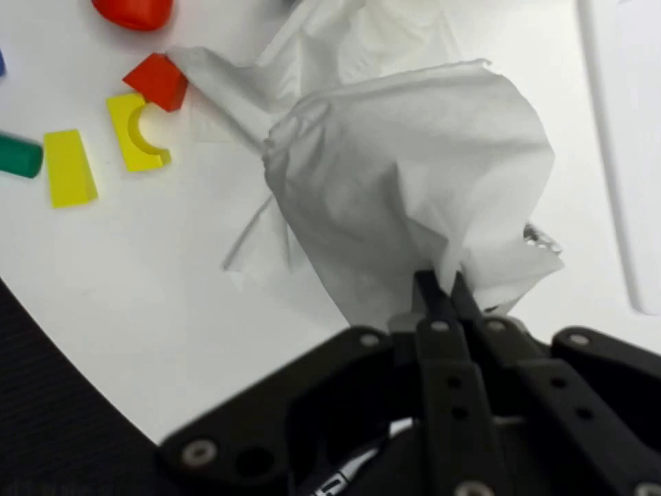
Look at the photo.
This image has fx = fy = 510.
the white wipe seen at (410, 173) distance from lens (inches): 6.1
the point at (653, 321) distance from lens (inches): 20.8
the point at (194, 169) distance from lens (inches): 17.5
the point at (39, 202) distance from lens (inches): 17.7
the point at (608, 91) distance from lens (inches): 17.3
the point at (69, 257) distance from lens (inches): 18.4
